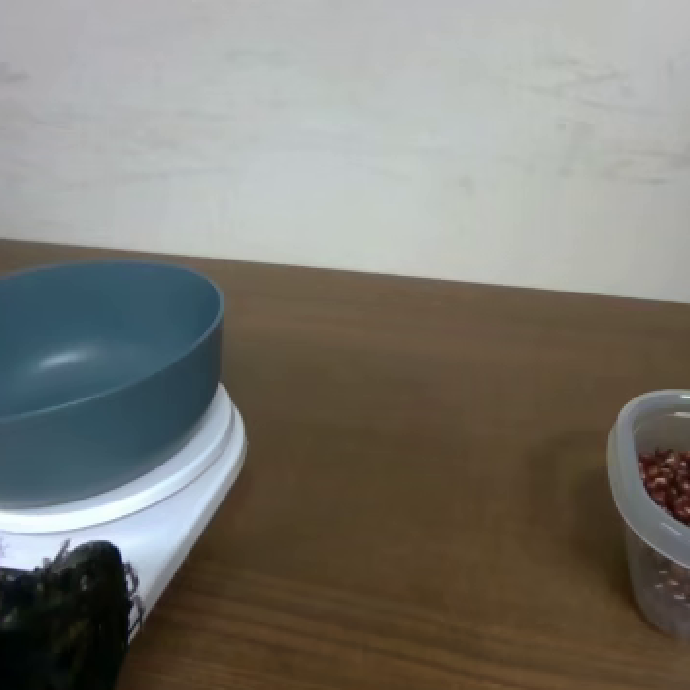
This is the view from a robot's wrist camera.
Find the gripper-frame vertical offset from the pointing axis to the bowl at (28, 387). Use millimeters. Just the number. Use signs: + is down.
101
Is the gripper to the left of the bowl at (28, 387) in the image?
no
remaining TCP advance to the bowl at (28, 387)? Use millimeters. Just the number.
249
